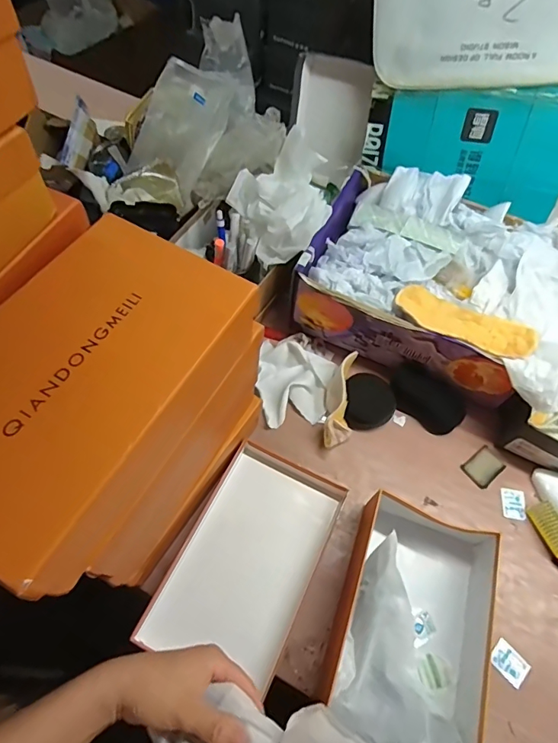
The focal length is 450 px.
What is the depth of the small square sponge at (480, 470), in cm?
70.8
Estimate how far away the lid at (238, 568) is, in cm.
61.2
